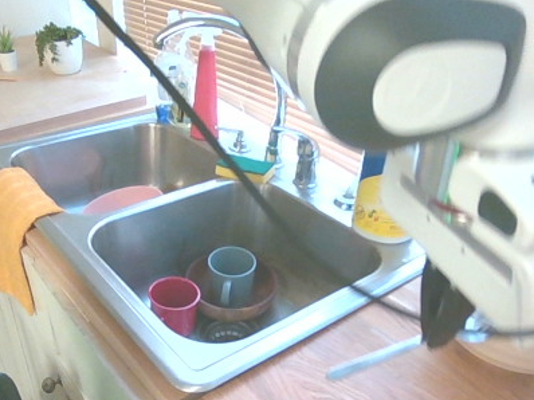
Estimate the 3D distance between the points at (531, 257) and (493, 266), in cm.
4.7
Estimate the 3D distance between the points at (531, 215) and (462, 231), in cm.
8.3
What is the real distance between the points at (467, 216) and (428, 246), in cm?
6.9
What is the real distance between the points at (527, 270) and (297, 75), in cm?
18.4
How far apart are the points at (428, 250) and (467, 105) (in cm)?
19.2
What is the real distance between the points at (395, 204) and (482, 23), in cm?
22.6
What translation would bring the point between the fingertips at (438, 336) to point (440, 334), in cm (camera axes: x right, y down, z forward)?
-0.8, -0.4, -2.3
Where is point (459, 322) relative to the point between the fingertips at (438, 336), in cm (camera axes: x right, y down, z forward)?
0.5, -1.5, -3.1
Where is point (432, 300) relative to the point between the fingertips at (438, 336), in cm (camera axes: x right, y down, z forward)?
-1.7, -3.5, -2.8
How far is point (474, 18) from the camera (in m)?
0.26
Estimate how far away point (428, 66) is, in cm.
26.4
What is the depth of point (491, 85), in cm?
27.7
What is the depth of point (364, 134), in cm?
29.1
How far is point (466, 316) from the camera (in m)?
0.46
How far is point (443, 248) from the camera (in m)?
0.42
